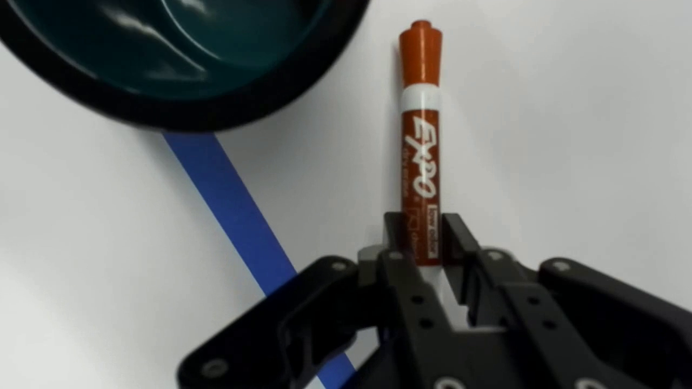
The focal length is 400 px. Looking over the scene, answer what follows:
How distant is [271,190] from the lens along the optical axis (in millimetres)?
206

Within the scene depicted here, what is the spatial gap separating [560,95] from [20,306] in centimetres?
32.1

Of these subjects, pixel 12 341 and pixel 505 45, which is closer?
pixel 505 45

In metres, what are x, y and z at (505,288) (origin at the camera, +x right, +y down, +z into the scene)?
(0.041, 0.024, 0.103)

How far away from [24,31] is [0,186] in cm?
15.7

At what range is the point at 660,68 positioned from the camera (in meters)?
0.178

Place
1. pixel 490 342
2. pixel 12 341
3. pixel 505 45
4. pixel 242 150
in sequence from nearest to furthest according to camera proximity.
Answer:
pixel 490 342
pixel 505 45
pixel 242 150
pixel 12 341

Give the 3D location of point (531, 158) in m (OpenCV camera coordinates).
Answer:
(0.090, -0.019, 0.195)

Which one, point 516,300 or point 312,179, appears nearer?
point 516,300

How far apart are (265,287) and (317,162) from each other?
0.265ft

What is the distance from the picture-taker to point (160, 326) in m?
0.240

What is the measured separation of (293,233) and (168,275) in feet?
0.257

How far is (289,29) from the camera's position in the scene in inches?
6.80

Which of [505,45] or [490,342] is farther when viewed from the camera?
[505,45]

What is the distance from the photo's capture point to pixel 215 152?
0.200 metres

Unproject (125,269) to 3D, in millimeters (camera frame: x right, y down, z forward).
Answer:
(-128, 42, 227)

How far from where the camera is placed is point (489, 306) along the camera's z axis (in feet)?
0.365

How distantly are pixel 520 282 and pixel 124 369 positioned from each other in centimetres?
25.5

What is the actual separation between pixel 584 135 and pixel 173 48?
0.626 feet

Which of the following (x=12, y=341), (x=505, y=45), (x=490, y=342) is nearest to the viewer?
(x=490, y=342)

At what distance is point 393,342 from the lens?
0.090 m

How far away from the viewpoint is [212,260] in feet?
0.729

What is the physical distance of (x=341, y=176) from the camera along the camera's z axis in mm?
202
